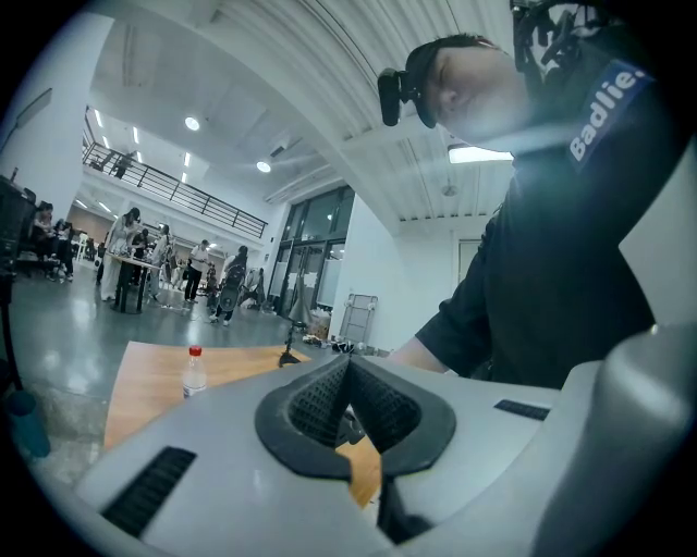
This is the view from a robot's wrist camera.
For the surface at (278, 156) and the surface at (320, 346), which is farther from the camera?
Options: the surface at (278, 156) | the surface at (320, 346)
the surface at (278, 156)
Is the surface at (218, 160) at a shallower depth than the surface at (416, 217)?
Options: Yes | No
No
Tell me the distance from the viewpoint to the surface at (246, 223).
Options: 4.9 m | 2.5 m
4.9 m
Tell me the distance between the surface at (406, 293) and the surface at (320, 346).
Options: 1.1 m | 1.8 m
1.8 m
Next: the surface at (406, 293) or the surface at (292, 269), which is closer to the camera?
Options: the surface at (406, 293) | the surface at (292, 269)
the surface at (406, 293)
In the actual world, the surface at (278, 156) is how far from the surface at (246, 223)?
Options: 0.7 m | 4.6 m | 2.5 m | 1.3 m
2.5 m
What's the straight distance from the surface at (416, 217) over to the surface at (292, 269)?
Options: 3.8 m | 2.4 m
3.8 m
